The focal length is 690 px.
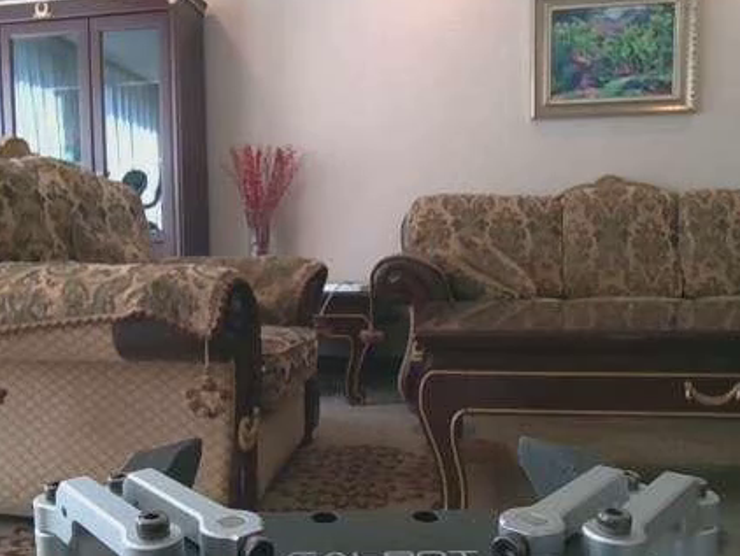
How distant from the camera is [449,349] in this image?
5.453 ft

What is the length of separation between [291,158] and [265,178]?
18.3cm

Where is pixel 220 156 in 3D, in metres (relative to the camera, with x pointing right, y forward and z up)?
(-0.852, 3.884, 0.685)

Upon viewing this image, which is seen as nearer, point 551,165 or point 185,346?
point 185,346

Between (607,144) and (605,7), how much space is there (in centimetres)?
68.9

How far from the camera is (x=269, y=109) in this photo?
12.603ft

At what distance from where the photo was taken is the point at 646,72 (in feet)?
11.86

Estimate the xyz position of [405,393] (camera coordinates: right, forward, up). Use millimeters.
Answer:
(132, 2616, -437)

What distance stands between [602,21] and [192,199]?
2310 mm

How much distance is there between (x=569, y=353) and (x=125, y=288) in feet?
3.32

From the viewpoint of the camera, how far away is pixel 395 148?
377.8 cm

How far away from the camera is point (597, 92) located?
3650mm

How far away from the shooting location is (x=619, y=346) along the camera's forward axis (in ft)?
5.28

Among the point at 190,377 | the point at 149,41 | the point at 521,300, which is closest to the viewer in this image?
the point at 190,377

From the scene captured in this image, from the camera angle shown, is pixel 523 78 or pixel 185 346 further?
pixel 523 78

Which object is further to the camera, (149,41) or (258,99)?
(258,99)

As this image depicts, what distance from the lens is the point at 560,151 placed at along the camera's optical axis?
3.69 meters

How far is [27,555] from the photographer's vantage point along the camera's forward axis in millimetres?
1399

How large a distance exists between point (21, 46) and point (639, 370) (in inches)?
136.18

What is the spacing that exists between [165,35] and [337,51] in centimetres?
91.6

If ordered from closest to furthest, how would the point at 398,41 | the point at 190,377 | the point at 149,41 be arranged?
the point at 190,377 → the point at 149,41 → the point at 398,41

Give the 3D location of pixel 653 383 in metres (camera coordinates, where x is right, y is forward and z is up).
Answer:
(0.650, 1.628, -0.243)

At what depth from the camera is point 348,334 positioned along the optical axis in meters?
2.97
